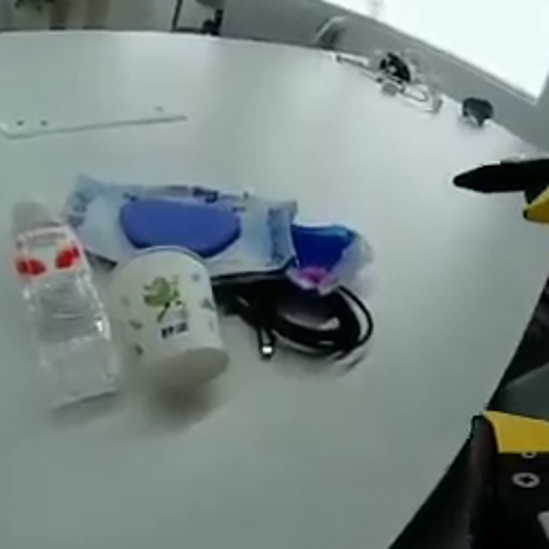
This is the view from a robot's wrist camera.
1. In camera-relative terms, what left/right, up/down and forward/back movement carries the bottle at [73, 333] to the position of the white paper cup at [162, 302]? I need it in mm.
right: 52 / up: 17 / forward: 22
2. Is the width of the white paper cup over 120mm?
Nope
